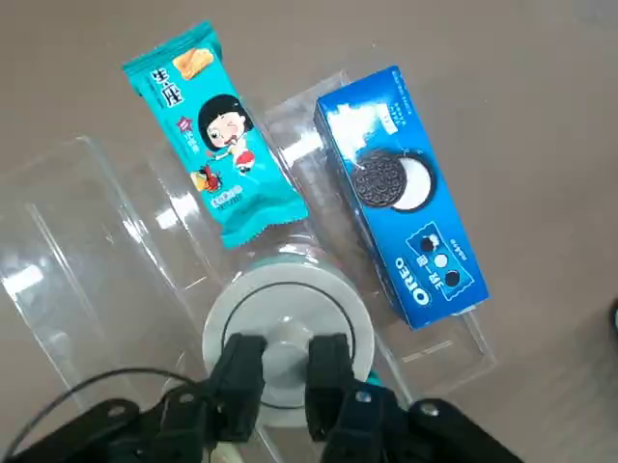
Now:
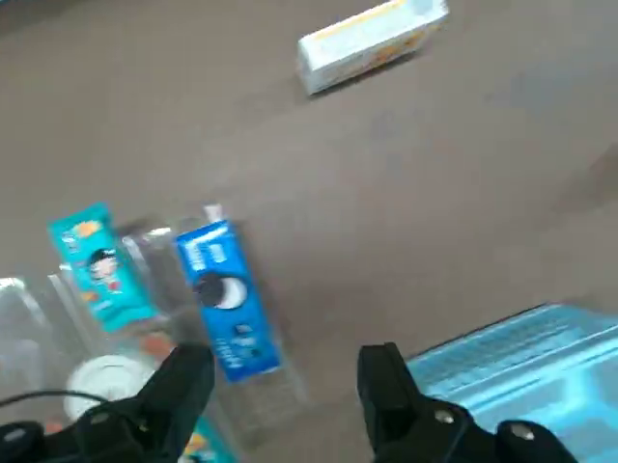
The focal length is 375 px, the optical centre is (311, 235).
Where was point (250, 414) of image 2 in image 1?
[403, 385]
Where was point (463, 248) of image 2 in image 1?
out of view
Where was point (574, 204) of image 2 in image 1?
out of view
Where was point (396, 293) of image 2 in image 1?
[601, 200]
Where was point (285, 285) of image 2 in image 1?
hidden
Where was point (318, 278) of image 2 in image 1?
[491, 183]
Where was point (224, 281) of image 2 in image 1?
[402, 163]
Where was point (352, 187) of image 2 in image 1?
[536, 47]
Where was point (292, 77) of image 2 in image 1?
out of view
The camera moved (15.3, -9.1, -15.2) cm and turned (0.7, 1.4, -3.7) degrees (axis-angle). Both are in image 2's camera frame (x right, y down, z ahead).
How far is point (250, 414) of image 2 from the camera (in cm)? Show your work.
Same point in image 1: (403, 385)
Lens distortion: small
With the camera's turn undone = (403, 385) rotated by (-0.7, -1.4, 3.7) degrees = (384, 395)
Parallax in x = 384 - 250 = 134 px
Pixels from centre = 384 - 311 = 73 px
Depth = (focal length * move right - pixels from centre * move ahead) / parallax = (375 * 15.3 - 73 * (-15.2)) / 134 = (5737.5 - (-1109.6)) / 134 = 6847.1 / 134 = 51.1 cm
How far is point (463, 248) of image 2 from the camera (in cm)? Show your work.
Same point in image 1: out of view, so can't triangulate
Depth by eye ≈ 51.4 cm
